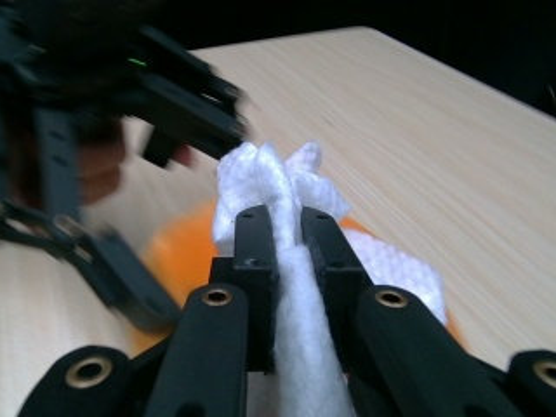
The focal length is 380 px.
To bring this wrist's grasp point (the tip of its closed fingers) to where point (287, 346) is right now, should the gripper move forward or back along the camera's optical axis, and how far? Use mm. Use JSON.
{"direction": "back", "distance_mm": 40}

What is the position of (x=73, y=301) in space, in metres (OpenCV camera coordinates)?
(-0.125, 0.057, 0.221)

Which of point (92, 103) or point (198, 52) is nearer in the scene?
point (92, 103)

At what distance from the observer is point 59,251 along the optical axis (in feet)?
0.384

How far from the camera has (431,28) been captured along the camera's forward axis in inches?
55.93

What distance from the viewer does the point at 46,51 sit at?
0.134 meters

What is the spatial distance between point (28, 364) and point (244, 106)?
1.020 feet

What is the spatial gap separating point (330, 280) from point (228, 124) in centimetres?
11.0

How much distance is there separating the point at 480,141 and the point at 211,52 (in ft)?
1.140

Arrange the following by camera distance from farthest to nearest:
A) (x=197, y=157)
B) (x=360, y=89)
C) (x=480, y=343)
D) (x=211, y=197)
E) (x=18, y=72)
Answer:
(x=360, y=89) > (x=197, y=157) > (x=211, y=197) > (x=480, y=343) > (x=18, y=72)

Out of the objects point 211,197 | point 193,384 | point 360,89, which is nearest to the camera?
point 193,384

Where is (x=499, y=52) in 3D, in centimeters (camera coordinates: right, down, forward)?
(79.9, -56.5, 144.1)

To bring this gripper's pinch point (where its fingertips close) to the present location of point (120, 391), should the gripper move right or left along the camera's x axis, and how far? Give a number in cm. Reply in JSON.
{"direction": "left", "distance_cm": 2.0}

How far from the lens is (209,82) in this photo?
175 mm

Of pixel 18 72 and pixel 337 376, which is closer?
pixel 337 376

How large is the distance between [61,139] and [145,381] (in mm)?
105

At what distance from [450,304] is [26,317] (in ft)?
0.866

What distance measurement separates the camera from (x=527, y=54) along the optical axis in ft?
4.634

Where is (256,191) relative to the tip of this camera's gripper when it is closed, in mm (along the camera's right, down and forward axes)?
(-6, -12, 14)

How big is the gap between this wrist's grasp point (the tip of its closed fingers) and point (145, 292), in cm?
4.5

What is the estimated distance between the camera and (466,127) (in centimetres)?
43.2

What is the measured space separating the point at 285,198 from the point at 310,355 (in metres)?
0.054

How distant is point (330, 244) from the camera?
0.086 meters

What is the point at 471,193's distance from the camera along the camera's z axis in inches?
13.63

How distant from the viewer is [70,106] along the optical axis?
0.141 meters

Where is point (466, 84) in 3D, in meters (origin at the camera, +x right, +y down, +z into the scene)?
(0.245, -0.163, 0.517)

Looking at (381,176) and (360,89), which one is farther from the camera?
(360,89)
